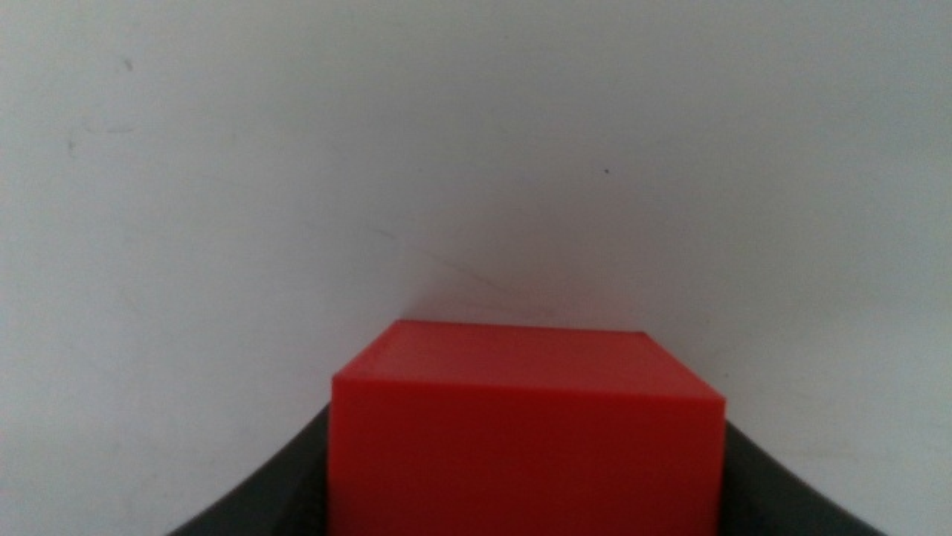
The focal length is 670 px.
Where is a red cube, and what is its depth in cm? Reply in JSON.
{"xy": [528, 447], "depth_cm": 8.8}
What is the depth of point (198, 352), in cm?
14.2
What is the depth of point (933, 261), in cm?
13.4
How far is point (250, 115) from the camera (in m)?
0.14
